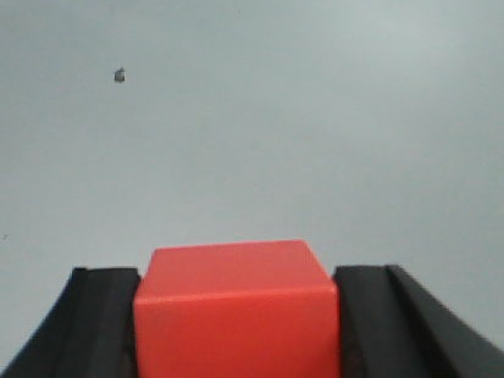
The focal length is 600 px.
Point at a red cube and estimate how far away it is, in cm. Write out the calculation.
Location: (238, 354)
Edge pixels: (137, 354), (338, 348)
Span in the image = sqrt((338 - 137)^2 + (354 - 348)^2) = 201 px
Actual span ≈ 3.3 cm
Depth = focal length * actual span / span in the image = 600 * 3.3 / 201 = 9.9 cm
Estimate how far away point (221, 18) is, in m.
1.05
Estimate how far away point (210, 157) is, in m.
1.01
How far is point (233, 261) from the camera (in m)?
0.11
